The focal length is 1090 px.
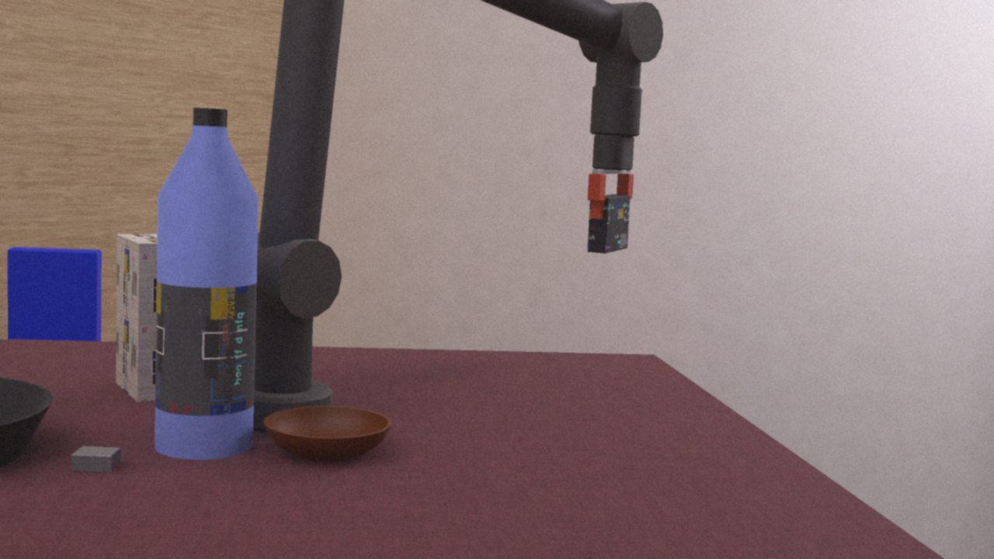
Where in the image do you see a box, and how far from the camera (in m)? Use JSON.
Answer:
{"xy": [609, 226], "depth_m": 1.457}

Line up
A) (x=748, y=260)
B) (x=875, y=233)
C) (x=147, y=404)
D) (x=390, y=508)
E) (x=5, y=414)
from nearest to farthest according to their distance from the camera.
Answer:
1. (x=390, y=508)
2. (x=5, y=414)
3. (x=147, y=404)
4. (x=875, y=233)
5. (x=748, y=260)

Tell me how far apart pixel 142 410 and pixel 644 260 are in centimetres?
254.4

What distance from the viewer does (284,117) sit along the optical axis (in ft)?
3.495

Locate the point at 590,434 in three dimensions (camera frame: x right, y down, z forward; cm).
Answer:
(9.7, 16.0, 112.7)

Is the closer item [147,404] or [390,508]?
[390,508]

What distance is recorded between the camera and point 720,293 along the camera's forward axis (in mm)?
3375

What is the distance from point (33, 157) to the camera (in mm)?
3587

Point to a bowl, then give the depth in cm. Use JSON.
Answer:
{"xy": [328, 427], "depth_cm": 105.5}

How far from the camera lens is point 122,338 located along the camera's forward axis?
121.2cm

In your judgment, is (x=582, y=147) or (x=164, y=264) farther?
(x=582, y=147)

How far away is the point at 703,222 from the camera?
3.392 metres

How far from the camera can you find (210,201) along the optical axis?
946 mm

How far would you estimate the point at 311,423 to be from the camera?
1.052 meters

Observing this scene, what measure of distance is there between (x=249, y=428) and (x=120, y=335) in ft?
0.969

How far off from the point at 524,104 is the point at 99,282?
180.5cm

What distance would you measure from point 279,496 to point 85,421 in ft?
0.989

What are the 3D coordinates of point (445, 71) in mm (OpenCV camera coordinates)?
(-187, -755, 3951)

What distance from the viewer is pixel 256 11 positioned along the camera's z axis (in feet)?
14.010
